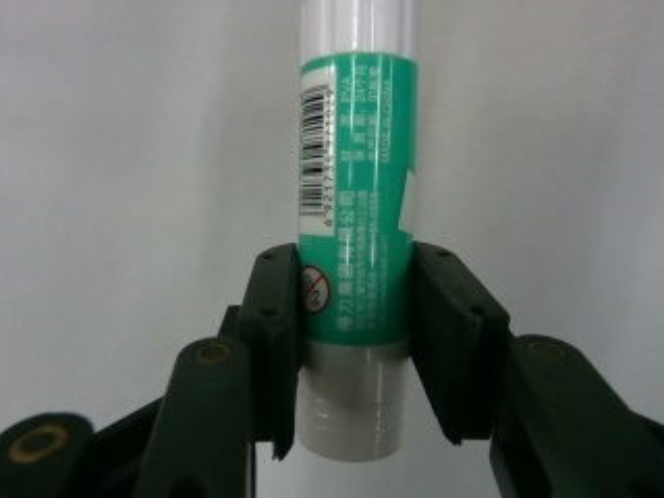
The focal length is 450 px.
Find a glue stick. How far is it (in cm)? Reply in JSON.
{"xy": [360, 32], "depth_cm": 7.2}
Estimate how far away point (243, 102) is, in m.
0.143
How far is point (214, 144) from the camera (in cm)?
14.5
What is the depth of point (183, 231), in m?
0.147
